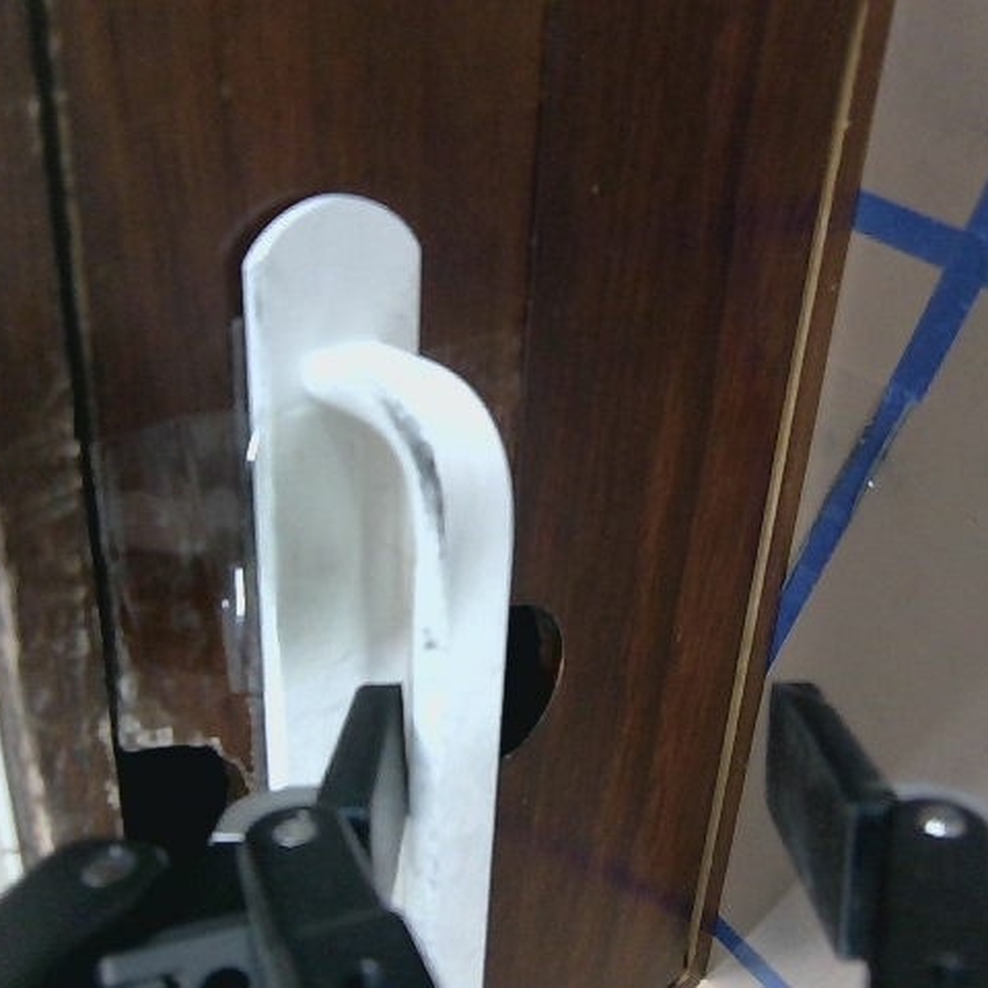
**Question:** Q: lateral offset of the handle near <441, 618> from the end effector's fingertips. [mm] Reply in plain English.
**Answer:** For the fingers to line up with the handle near <441, 618>, the hand should shift 21 millimeters left.

